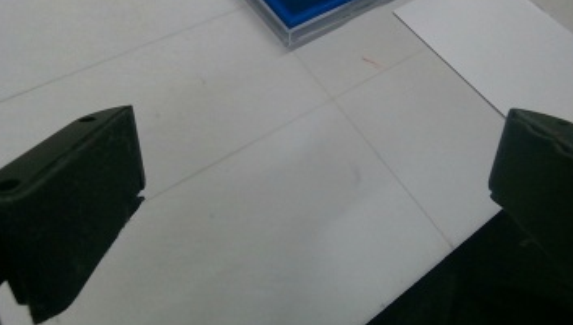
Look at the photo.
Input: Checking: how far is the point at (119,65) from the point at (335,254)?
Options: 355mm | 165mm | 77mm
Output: 165mm
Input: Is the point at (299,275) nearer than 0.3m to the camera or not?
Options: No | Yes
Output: Yes
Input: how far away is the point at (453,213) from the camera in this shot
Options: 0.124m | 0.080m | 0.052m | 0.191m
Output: 0.191m
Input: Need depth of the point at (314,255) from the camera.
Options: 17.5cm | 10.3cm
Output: 17.5cm
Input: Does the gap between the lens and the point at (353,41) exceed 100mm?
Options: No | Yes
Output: Yes
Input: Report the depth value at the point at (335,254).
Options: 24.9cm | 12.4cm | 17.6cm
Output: 17.6cm
